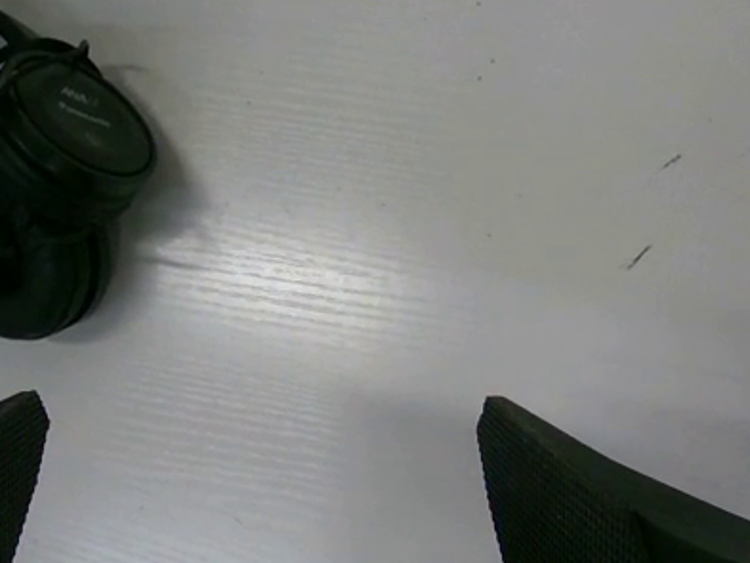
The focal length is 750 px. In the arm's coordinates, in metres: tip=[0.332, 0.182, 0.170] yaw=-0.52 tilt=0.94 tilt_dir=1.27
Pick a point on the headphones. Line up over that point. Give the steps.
Headphones: at (62, 149)
Where the gripper would land: (388, 379)
Gap right in the picture ≈ -0.107 m
Gap up in the picture ≈ 0.084 m
Picture right, in the arm's axes = (cos(yaw), sin(yaw)) = (cos(-0.52), sin(-0.52)) = (0.868, -0.497)
Picture up, in the arm's axes = (-sin(yaw), cos(yaw)) = (0.497, 0.868)
Move = gap right * picture right + gap up * picture up = -0.107 * (0.868, -0.497) + 0.084 * (0.497, 0.868) = (-0.051, 0.126) m
Goal = tip + move = (0.332, 0.182) + (-0.051, 0.126) = (0.281, 0.308) m
Length of the move = sqrt((-0.051)^2 + 0.126^2) = 0.136 m
Lined up to begin with (within 0.02 m)? 0.136 >= 0.02, so no
